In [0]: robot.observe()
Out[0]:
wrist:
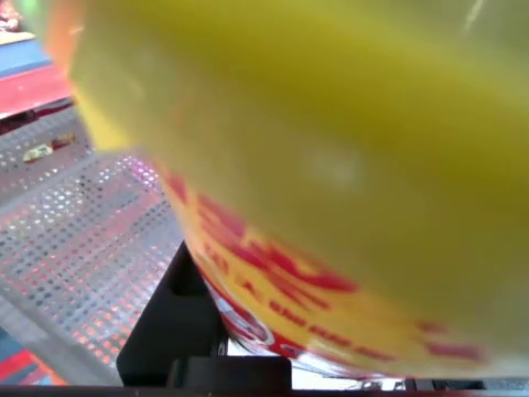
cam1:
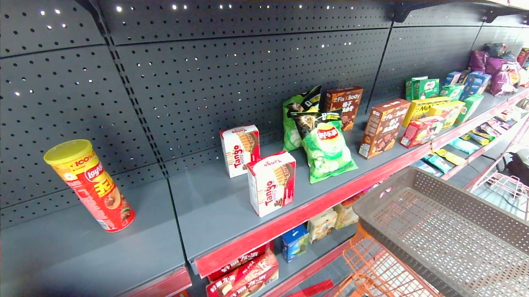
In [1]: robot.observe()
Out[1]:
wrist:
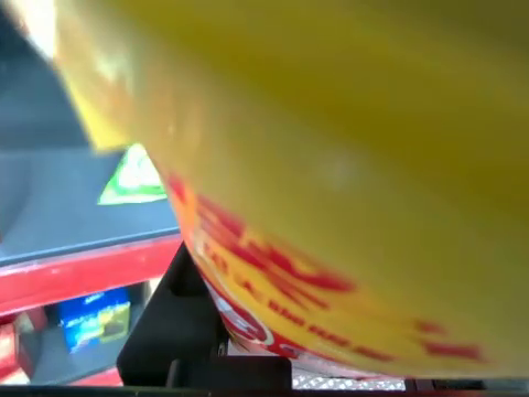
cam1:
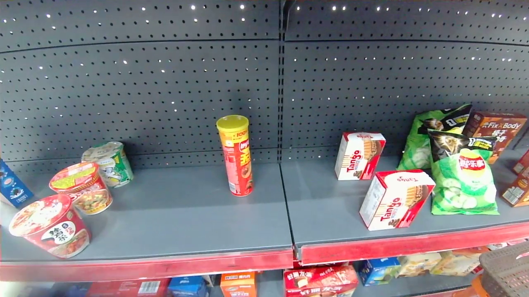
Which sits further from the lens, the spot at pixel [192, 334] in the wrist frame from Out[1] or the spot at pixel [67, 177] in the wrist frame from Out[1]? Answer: The spot at pixel [67, 177] in the wrist frame from Out[1] is more distant.
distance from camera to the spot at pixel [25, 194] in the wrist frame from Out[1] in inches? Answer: 13.5 inches from the camera.
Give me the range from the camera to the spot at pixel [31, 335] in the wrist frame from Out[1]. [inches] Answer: The depth is 23.2 inches.
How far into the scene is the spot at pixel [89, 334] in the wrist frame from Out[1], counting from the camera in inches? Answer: It's 22.2 inches away.
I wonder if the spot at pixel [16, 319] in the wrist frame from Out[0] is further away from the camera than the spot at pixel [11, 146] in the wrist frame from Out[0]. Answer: No
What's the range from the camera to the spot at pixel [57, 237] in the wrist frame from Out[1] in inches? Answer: Close to 12.9 inches.
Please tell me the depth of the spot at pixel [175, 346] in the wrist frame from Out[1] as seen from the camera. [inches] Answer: Estimated at 2.9 inches.
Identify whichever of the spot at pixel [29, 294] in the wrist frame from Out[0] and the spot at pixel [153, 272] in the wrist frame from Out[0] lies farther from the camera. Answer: The spot at pixel [153, 272] in the wrist frame from Out[0], it's more distant.
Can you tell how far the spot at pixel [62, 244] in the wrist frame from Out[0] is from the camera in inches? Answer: Roughly 17.6 inches from the viewpoint.
